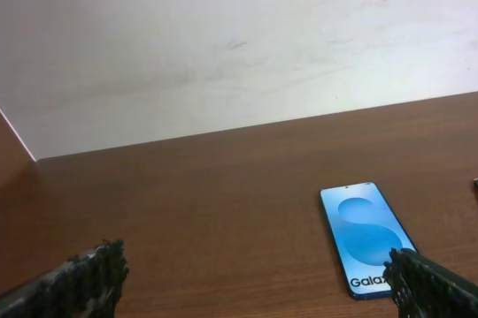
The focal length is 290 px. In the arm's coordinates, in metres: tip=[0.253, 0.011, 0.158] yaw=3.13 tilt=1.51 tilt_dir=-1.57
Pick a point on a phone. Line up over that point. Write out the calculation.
Phone: at (368, 230)
Going straight down, the gripper lands: below the picture
Offset right in the picture: about 0.088 m
Offset up in the picture: about 0.165 m
Picture right, in the arm's axes = (cos(yaw), sin(yaw)) = (cos(3.13), sin(3.13)) = (-1.000, 0.012)
Picture up, in the arm's axes = (-sin(yaw), cos(yaw)) = (-0.012, -1.000)
Move = offset right * picture right + offset up * picture up = 0.088 * (-1.000, 0.012) + 0.165 * (-0.012, -1.000) = (-0.090, -0.164) m
Target = tip + move = (0.253, 0.011) + (-0.090, -0.164) = (0.163, -0.153) m
Distance to move = sqrt((-0.090)^2 + (-0.164)^2) = 0.187 m
Lined up before the move (within 0.02 m)? 0.187 >= 0.02, so no
